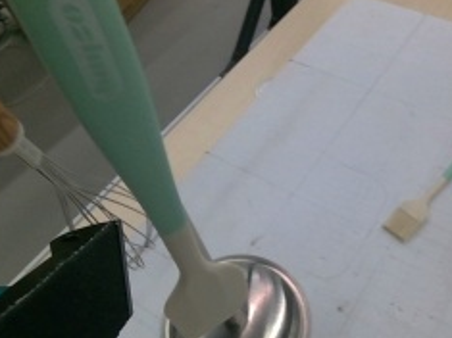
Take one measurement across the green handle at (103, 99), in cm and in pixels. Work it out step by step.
True size: about 2.9 cm
Edge pixels: (78, 114), (145, 76)
Apparent size = sqrt((145 - 78)^2 + (114 - 76)^2) = 77 px
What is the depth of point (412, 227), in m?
0.455
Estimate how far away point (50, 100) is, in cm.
153.7
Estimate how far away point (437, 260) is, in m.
0.438
